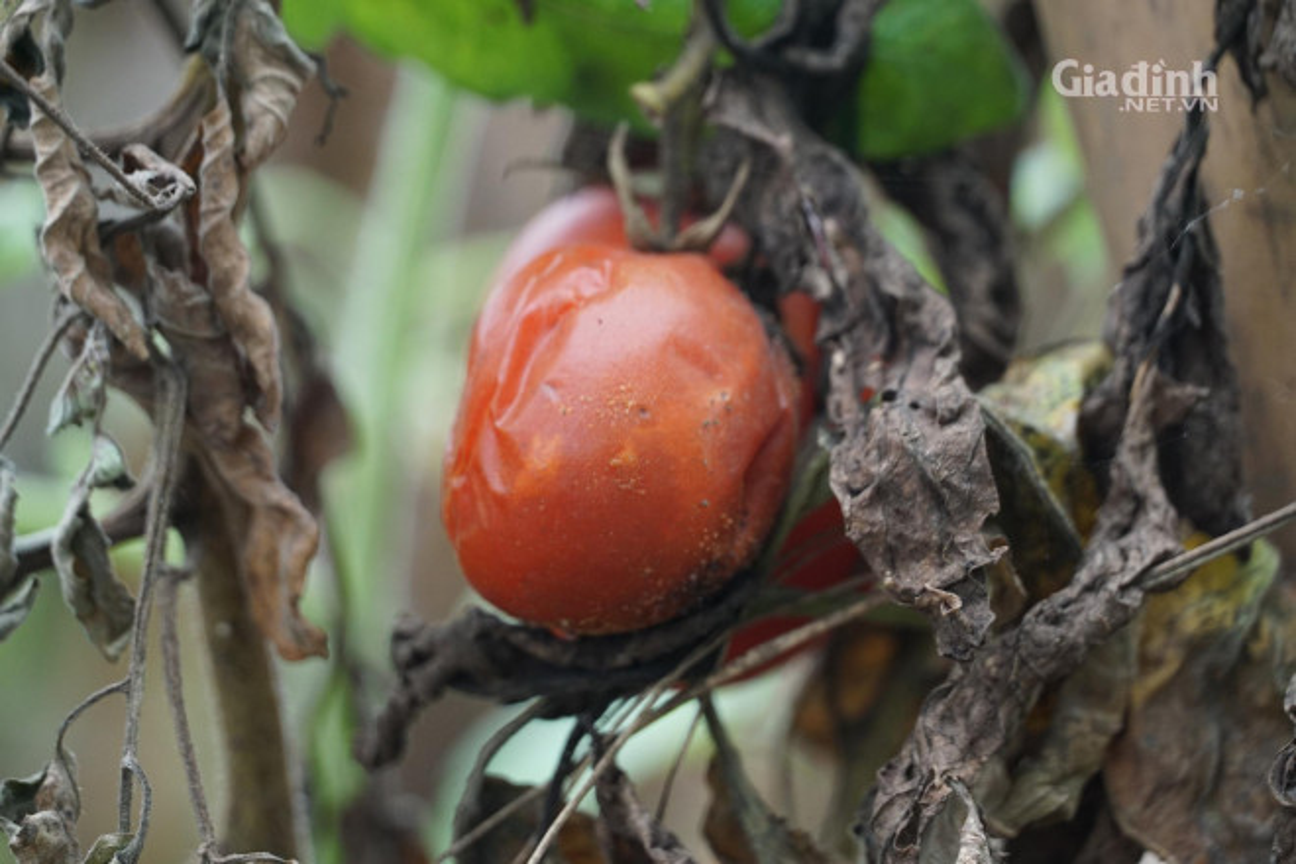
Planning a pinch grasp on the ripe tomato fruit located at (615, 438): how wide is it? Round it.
Just about 5 cm.
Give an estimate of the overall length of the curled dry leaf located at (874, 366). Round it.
Probably 9 cm.
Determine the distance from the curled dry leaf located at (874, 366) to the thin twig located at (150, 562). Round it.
That's roughly 12 cm.
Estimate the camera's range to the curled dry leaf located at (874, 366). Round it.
About 33 cm from the camera.
